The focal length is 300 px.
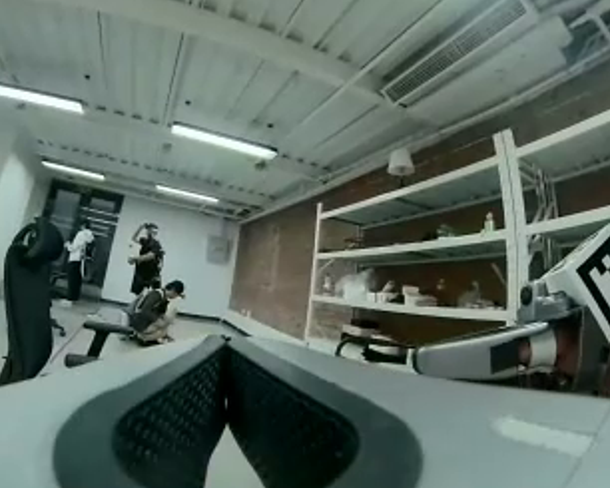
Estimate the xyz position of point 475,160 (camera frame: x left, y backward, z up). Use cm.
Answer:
(-148.8, -249.6, 66.0)

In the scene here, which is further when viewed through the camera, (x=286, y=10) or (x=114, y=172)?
(x=114, y=172)

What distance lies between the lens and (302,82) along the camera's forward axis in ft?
8.451

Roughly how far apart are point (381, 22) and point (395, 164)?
1.089 m

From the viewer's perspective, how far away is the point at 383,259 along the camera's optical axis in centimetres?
288.0

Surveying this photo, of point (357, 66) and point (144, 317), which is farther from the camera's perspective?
point (144, 317)

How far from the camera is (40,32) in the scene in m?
1.582

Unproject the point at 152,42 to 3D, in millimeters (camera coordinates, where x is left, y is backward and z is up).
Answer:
(1218, -1956, 1705)

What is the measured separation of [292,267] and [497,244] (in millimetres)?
3523

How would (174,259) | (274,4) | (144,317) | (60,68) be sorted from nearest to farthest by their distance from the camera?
(274,4) < (60,68) < (144,317) < (174,259)

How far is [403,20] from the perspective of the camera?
1820 millimetres

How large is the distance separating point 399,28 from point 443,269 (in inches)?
75.95

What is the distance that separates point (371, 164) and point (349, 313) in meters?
1.775

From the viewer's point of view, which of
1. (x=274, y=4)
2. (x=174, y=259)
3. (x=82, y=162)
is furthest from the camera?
(x=174, y=259)

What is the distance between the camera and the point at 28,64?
6.359 ft

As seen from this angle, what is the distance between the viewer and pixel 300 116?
3168mm

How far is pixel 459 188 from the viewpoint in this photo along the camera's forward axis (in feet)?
6.962

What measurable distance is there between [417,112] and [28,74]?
4.099 metres

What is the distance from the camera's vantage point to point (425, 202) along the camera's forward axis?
2.519m

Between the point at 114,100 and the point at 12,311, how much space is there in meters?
3.148

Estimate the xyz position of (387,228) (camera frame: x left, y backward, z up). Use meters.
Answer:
(-0.873, -3.262, 0.156)

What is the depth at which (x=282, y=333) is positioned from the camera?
15.865ft

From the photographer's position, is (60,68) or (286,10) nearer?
(286,10)
